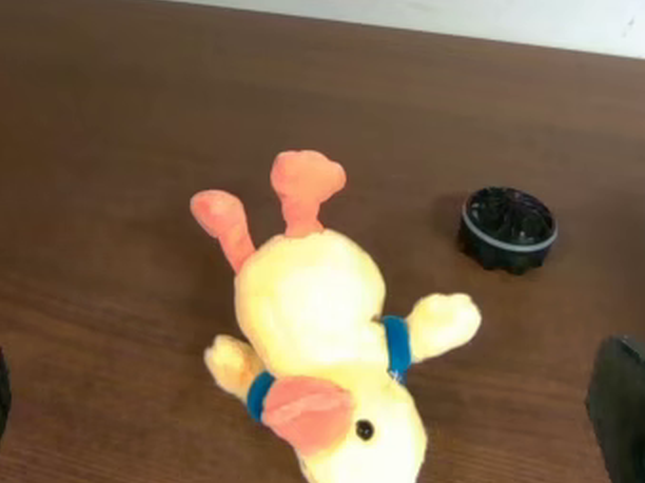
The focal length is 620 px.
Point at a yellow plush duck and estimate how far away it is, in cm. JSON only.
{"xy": [314, 377], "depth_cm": 22.7}
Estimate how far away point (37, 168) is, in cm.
41.2
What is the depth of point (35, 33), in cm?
58.3
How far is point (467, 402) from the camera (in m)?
0.278
